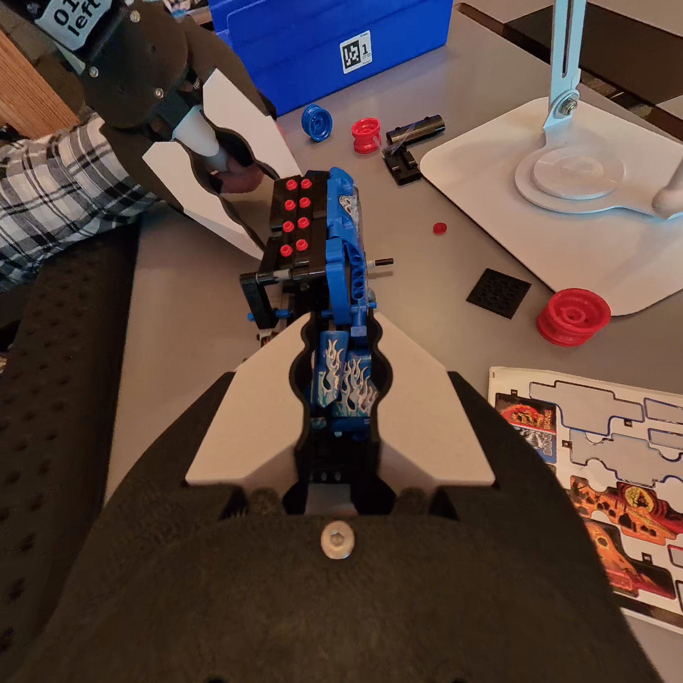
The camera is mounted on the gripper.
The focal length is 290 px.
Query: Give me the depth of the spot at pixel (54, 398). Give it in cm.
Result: About 21.5 cm
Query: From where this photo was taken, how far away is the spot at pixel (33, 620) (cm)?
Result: About 15.1 cm
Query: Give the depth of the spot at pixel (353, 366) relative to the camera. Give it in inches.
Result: About 5.5 in
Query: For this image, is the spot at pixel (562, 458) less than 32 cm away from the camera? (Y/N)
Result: Y
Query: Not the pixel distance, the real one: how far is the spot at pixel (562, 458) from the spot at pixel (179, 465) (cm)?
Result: About 18.3 cm
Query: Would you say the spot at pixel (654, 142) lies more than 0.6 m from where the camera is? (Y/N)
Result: N
